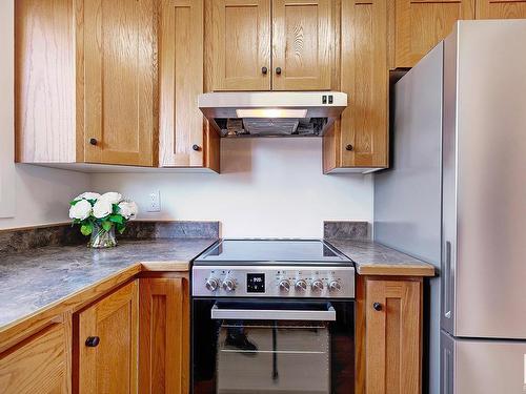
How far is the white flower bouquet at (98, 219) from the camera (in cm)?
153.3
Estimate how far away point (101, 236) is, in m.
1.562
